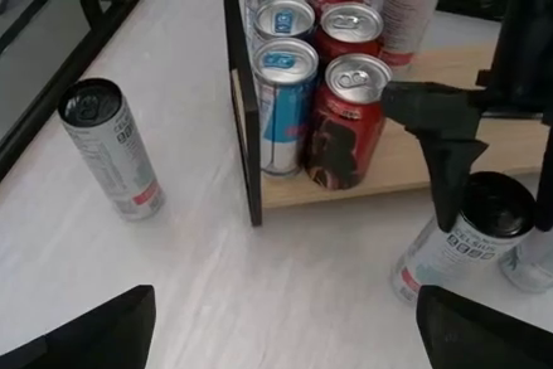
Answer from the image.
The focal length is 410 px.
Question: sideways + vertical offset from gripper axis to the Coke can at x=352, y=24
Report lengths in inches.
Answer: Right by 3.2 in, up by 4.1 in.

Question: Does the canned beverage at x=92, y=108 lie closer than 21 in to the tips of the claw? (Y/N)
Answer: Y.

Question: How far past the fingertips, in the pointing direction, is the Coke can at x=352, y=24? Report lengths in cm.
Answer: 29.4 cm.

